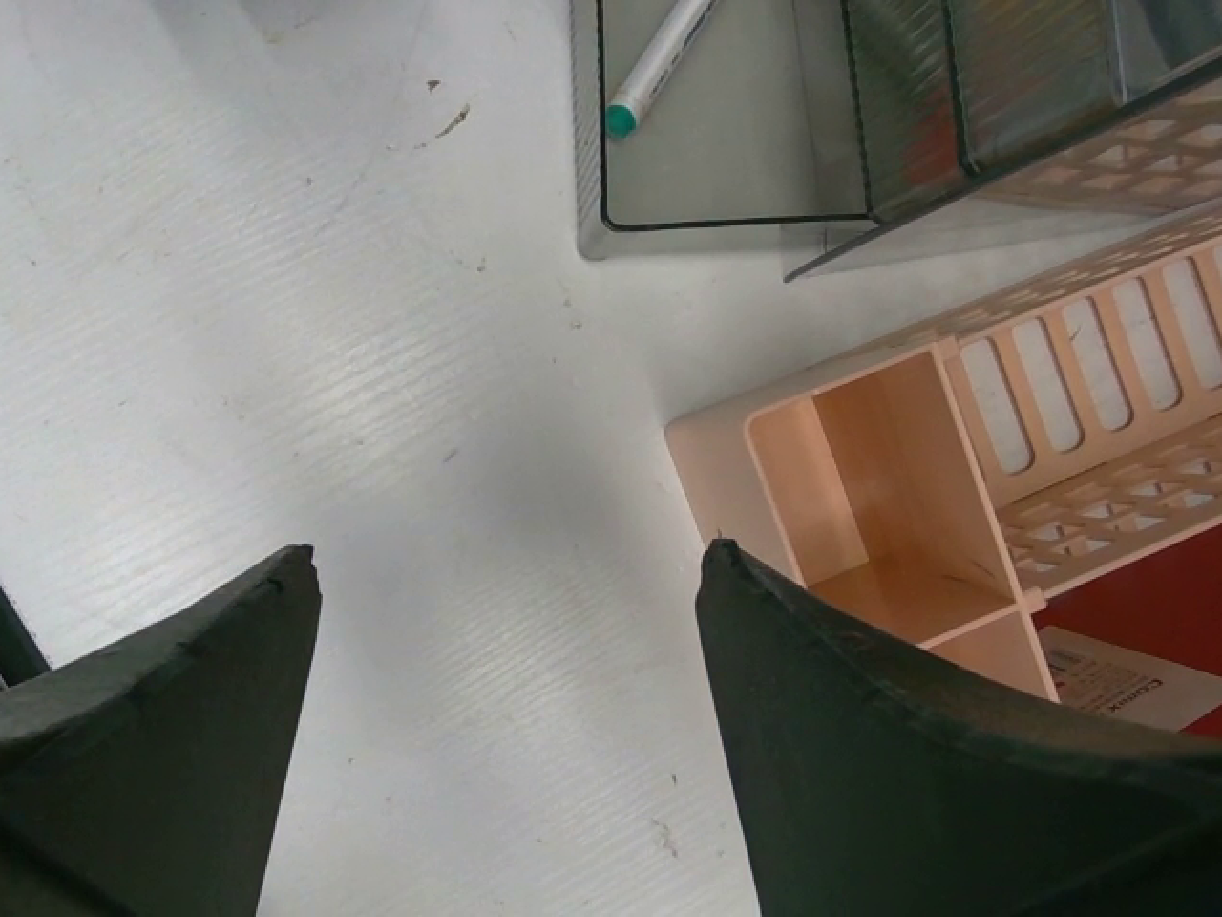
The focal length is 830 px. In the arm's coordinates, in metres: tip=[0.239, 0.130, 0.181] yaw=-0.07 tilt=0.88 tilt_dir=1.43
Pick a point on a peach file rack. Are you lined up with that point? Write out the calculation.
Peach file rack: at (1100, 402)
Going straight down, the gripper lands at: (476, 511)
Gap right in the image ≈ 0.259 m
Gap up in the image ≈ 0.043 m
Image right, in the arm's axes = (cos(yaw), sin(yaw)) = (cos(-0.07), sin(-0.07)) = (0.998, -0.070)
Image up, in the arm's axes = (-sin(yaw), cos(yaw)) = (0.070, 0.998)
Move = gap right × image right + gap up × image up = 0.259 × (0.998, -0.070) + 0.043 × (0.070, 0.998) = (0.261, 0.025) m
Goal = tip + move = (0.239, 0.130) + (0.261, 0.025) = (0.500, 0.155) m
Distance to move = √(0.261² + 0.025²) = 0.262 m
Lined up (within 0.02 m)? 0.262 ≥ 0.02, so no
